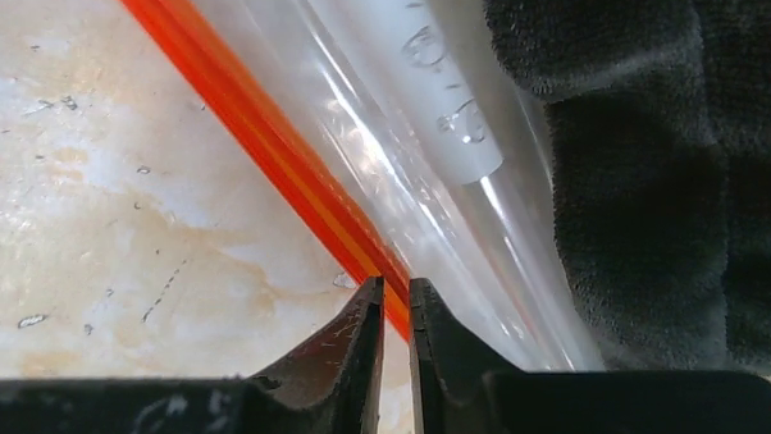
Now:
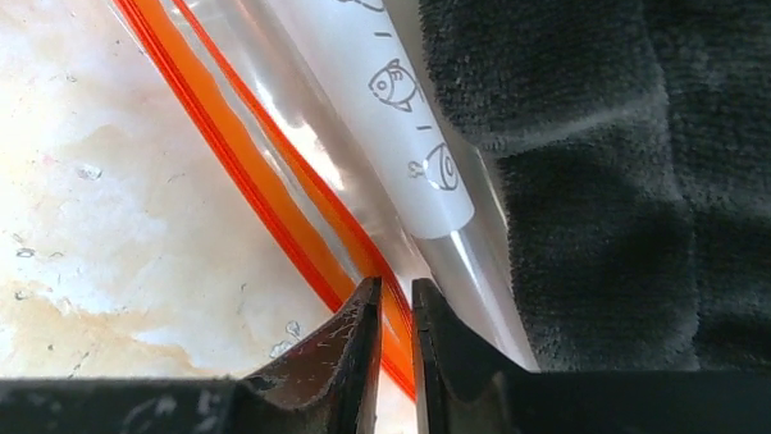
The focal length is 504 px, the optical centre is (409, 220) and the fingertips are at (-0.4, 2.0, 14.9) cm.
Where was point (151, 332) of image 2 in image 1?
[237, 248]
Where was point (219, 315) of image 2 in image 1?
[294, 240]
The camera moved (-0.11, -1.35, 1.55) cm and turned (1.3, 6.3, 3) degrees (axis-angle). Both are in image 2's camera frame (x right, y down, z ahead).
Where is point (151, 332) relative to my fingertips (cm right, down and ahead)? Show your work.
Match in image 1: (237, 248)
Lens distortion: small
Corrected for the turn = (237, 248) rotated by (-1.3, -6.3, -3) degrees = (174, 272)
Parallax in y = 272 - 332 = -60 px
Pixels from centre = 272 - 220 = 52 px
Depth = (focal length × move down - pixels from centre × move ahead) / parallax = (504 × (-1.35) - 52 × 1.55) / (-60) = (-680.4 - 80.6) / (-60) = -761 / (-60) = 12.7 cm
Right of the camera = (x - centre x) × depth / focal length = (151 - 409) × 12.7 / 504 = -6.5 cm
Down from the camera = (y - centre y) × depth / focal length = (332 - 220) × 12.7 / 504 = 2.8 cm
Offset = (right, down, depth) - fingertips = (-6.5, 2.8, 12.7) - (-0.4, 2.0, 14.9) = (-6.1, 0.8, -2.2) cm
Between the fingers? no
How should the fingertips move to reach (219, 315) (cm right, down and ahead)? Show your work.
Match in image 1: (294, 240)
Lens distortion: small
Corrected for the turn = (294, 240) rotated by (-1.3, -6.3, -3) degrees = (235, 260)
Parallax in y = 260 - 315 = -55 px
Pixels from centre = 260 - 220 = 40 px
Depth = (focal length × move down - pixels from centre × move ahead) / parallax = (504 × (-1.35) - 40 × 1.55) / (-55) = (-680.4 - 62) / (-55) = -742.4 / (-55) = 13.5 cm
Right of the camera = (x - centre x) × depth / focal length = (219 - 409) × 13.5 / 504 = -5.1 cm
Down from the camera = (y - centre y) × depth / focal length = (315 - 220) × 13.5 / 504 = 2.5 cm
Offset = (right, down, depth) - fingertips = (-5.1, 2.5, 13.5) - (-0.4, 2.0, 14.9) = (-4.7, 0.5, -1.4) cm
Between the fingers? maybe
